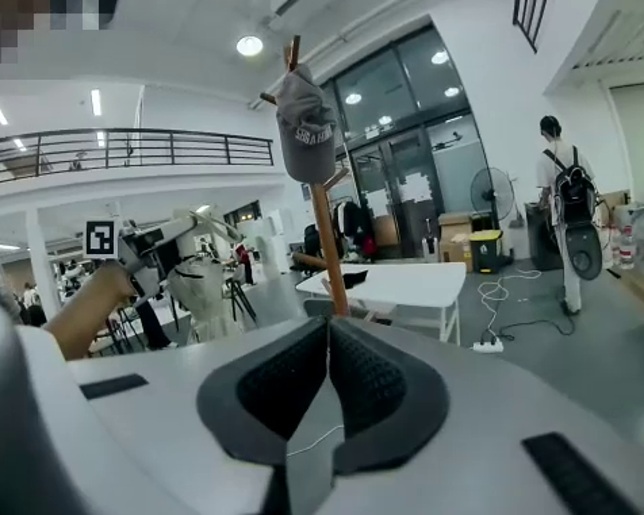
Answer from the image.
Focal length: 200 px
<question>The spot at <474, 95> and the spot at <445, 138>: which one is nearer to the camera?</question>
<answer>spot at <474, 95></answer>
<question>distance from camera to the spot at <398, 283> in meters?</question>
<answer>1.2</answer>
<question>Let me know the depth of the spot at <199, 77>. Answer in meters.</question>
<answer>3.3</answer>
<question>Estimate the real-world distance between the spot at <474, 95> and the spot at <445, 138>. Answer in meters.</question>
<answer>0.9</answer>
<question>Quick one: depth of the spot at <433, 214> in meters?</question>
<answer>3.4</answer>
